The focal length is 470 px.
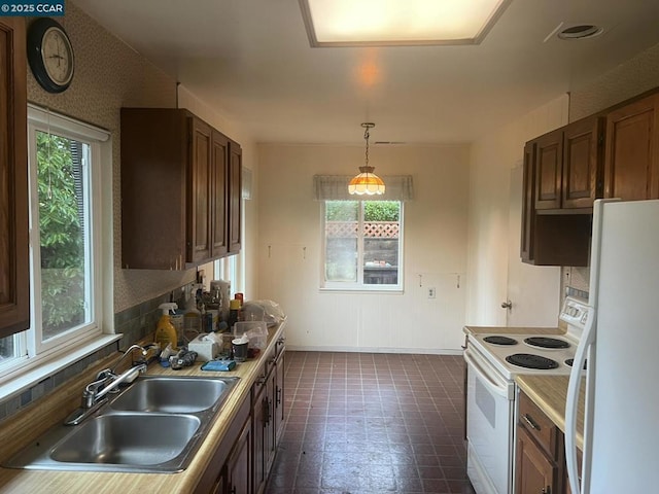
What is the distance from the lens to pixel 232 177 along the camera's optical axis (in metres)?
3.10

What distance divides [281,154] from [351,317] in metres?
2.08

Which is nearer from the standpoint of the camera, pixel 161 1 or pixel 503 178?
pixel 161 1

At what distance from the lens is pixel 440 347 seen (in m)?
5.50

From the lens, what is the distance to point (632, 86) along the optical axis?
8.05 ft

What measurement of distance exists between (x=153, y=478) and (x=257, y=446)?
1.15 m

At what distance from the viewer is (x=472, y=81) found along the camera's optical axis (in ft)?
9.45

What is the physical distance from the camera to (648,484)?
3.33 feet

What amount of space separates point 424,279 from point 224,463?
4055mm

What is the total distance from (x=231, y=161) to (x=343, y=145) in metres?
2.57

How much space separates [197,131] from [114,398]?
4.31ft

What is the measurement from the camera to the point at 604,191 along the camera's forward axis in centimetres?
210

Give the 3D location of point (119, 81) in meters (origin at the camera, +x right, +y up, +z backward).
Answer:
(-1.02, 0.80, -2.28)

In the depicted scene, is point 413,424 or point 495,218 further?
point 495,218

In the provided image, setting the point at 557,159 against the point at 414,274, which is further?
the point at 414,274

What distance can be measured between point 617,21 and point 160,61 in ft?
7.26

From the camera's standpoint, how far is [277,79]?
2.87m

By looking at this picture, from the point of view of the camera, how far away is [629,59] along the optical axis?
2.45m

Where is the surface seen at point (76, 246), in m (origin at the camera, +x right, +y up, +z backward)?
(-1.12, 0.00, -2.07)

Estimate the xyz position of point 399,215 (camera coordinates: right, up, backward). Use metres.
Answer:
(0.82, 0.37, -5.54)

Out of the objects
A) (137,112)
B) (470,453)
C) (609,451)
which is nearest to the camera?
(609,451)

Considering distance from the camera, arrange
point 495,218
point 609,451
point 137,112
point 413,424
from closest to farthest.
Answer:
point 609,451 < point 137,112 < point 413,424 < point 495,218

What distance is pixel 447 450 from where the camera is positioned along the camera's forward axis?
3.22m
